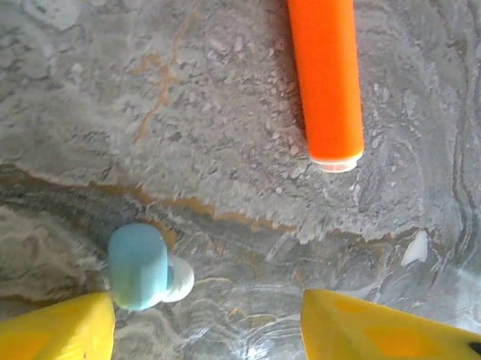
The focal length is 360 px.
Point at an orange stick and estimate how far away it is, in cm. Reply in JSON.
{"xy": [323, 57], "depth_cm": 9.4}
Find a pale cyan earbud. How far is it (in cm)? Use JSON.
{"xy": [139, 266], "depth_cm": 8.3}
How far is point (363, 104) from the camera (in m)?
0.123
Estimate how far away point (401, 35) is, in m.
0.122
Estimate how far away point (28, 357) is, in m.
0.071
